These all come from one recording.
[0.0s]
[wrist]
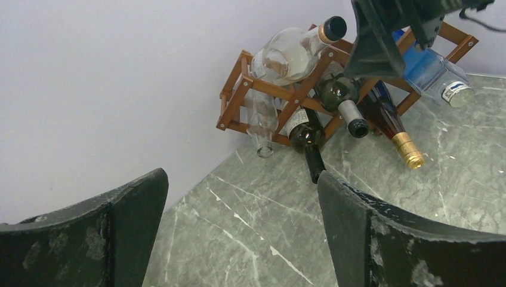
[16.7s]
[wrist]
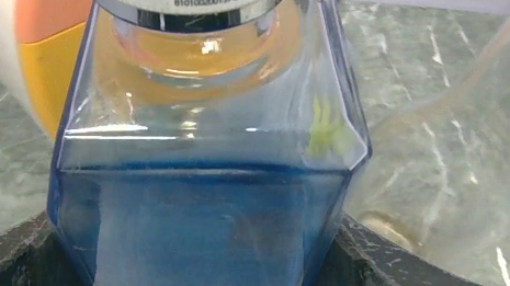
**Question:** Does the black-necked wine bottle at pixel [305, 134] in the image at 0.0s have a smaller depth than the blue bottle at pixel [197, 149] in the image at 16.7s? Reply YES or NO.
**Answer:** NO

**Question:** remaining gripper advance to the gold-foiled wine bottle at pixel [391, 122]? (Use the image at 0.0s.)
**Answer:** 24.9 cm

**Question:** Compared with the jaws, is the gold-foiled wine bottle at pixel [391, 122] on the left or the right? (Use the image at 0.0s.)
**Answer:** right

